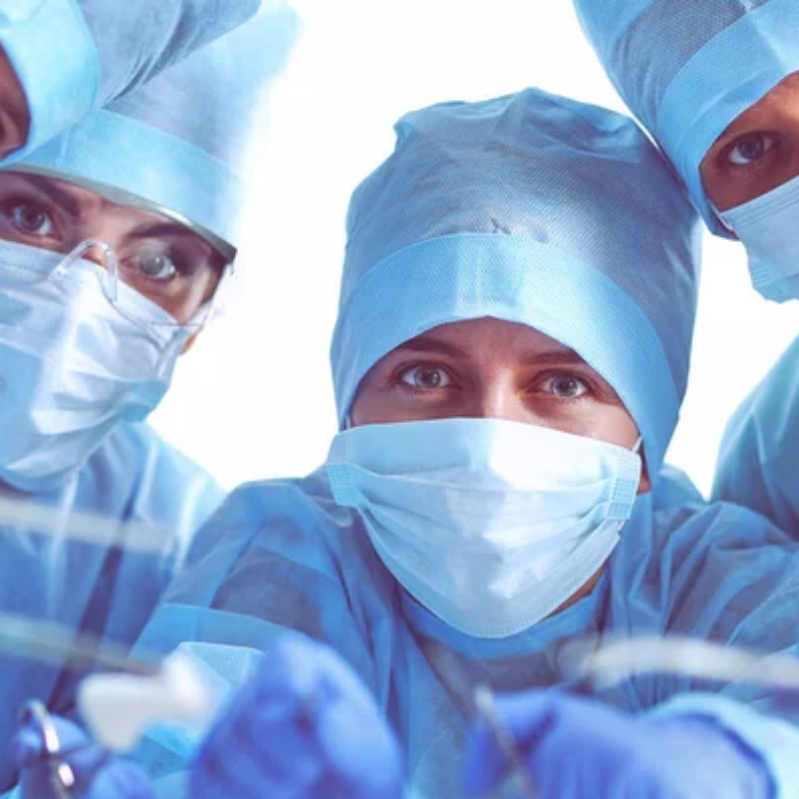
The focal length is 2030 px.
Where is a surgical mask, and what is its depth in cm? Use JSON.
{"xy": [488, 512], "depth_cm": 103.3}
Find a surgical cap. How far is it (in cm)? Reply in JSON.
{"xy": [526, 246], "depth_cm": 108.1}
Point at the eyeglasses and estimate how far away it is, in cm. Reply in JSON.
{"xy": [99, 240], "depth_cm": 116.1}
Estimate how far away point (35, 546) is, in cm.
120.7
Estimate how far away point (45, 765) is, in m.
0.898
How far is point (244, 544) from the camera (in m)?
1.152
